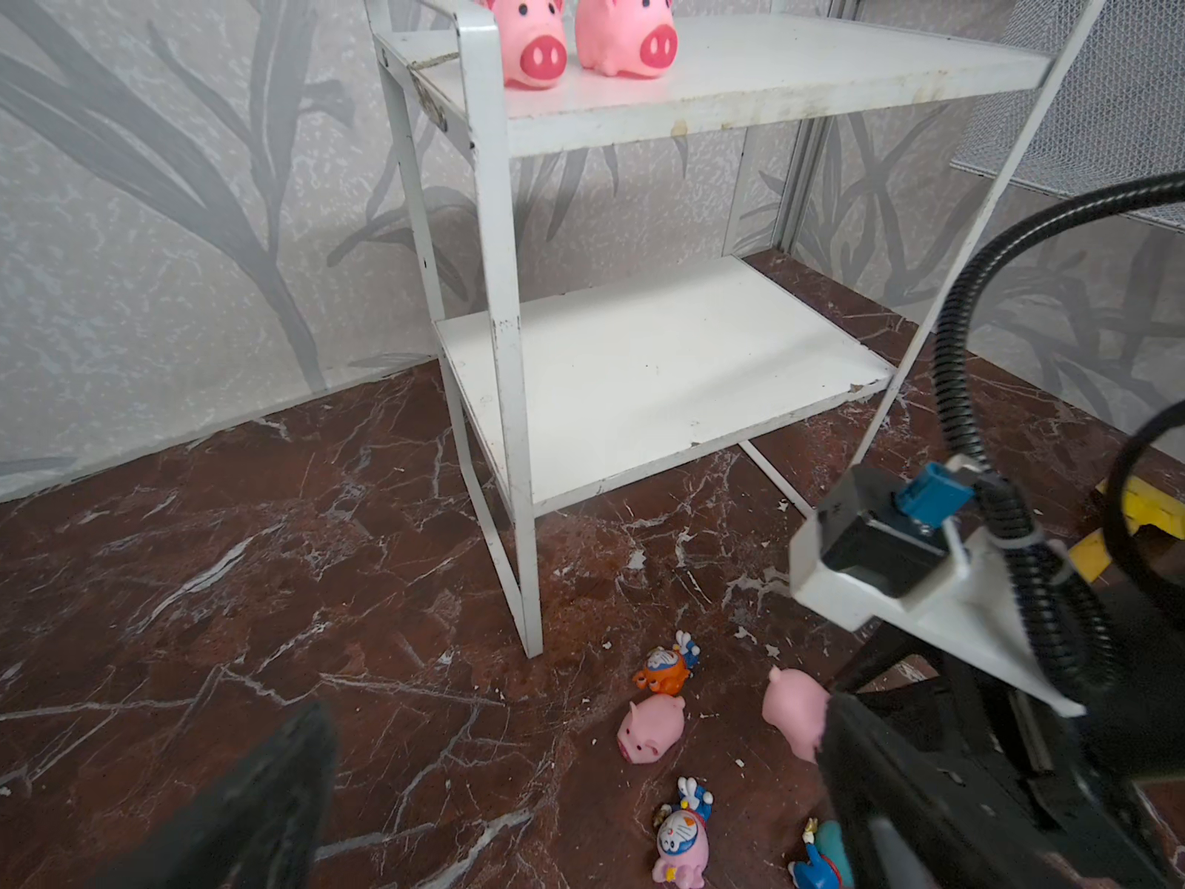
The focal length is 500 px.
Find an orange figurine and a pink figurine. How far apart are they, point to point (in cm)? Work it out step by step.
Orange figurine: pixel (672, 661), depth ~ 35.2 cm
Pink figurine: pixel (652, 727), depth ~ 32.5 cm
Offset in the image plane ~ 3.4 cm
Depth offset = 35.2 - 32.5 = 2.7 cm
Total distance = sqrt(offset in the image plane**2 + depth offset**2) = sqrt(3.4**2 + 2.7**2) = 4.3 cm
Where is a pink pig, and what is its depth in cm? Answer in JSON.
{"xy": [628, 38], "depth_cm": 18.5}
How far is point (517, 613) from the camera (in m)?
0.403
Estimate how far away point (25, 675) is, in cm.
37.2
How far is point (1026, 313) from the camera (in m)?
0.658
